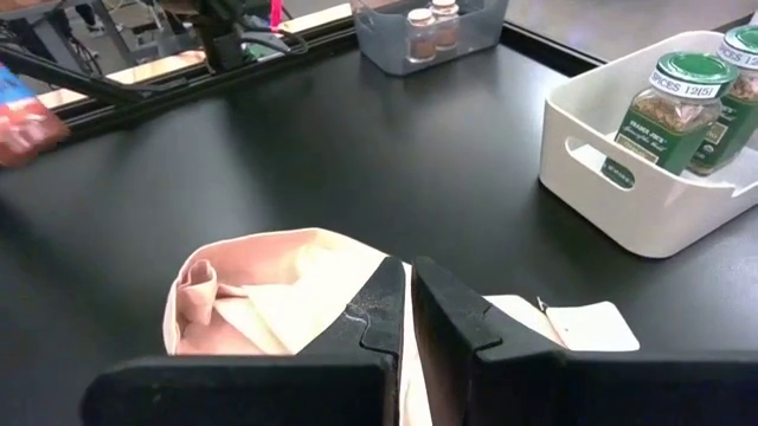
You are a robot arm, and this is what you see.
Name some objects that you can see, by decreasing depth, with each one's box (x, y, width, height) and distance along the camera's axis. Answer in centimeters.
1. white lid spice jar: [407, 8, 29, 56]; 48.3 cm
2. gray plastic bin: [351, 0, 157, 76]; 47.0 cm
3. green lid spice jar: [688, 25, 70, 150]; 28.6 cm
4. green lid spice jar: [602, 52, 136, 136]; 26.3 cm
5. pink cloth: [163, 228, 268, 198]; 25.7 cm
6. white plastic bin: [540, 31, 218, 227]; 24.4 cm

